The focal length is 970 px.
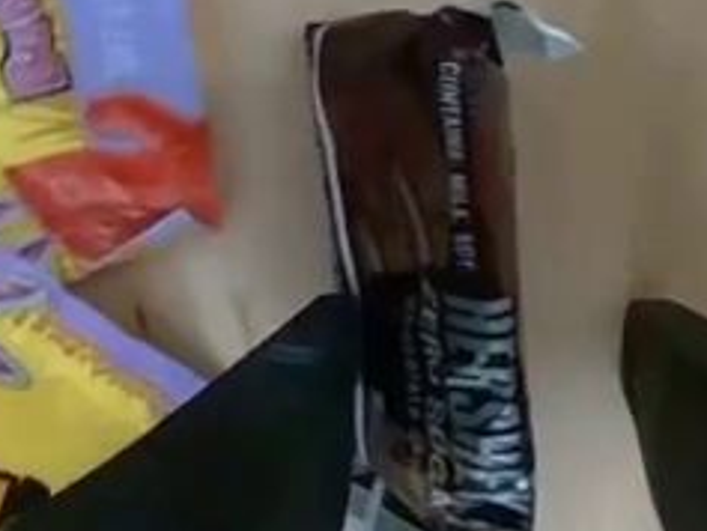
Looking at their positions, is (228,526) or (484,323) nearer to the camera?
(228,526)

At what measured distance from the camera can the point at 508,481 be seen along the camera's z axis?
9.8cm

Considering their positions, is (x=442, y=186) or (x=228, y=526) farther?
(x=442, y=186)

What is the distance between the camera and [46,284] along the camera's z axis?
0.373ft

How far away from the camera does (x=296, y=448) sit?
73 mm

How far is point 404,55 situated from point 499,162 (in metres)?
0.013

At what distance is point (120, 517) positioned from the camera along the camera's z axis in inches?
2.49

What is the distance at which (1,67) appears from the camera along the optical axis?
0.347ft

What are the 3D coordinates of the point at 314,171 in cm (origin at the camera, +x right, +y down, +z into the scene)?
(-0.4, -1.1, 10.9)

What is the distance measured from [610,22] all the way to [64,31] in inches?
2.27

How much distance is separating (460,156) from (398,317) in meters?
0.018

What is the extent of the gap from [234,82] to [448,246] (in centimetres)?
3.2

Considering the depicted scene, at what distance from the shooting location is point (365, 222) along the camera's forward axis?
98 mm

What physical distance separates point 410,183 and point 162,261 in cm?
3.6

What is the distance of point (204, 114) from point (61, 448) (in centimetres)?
4.3

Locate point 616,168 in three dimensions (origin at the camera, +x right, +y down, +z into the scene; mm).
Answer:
(28, -11, 103)

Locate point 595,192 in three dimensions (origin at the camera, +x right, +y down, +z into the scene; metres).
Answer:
(0.026, -0.008, 0.104)

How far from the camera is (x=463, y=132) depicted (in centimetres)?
8.9

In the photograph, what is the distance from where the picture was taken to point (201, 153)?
4.25 inches

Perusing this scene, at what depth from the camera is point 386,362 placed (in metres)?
0.101
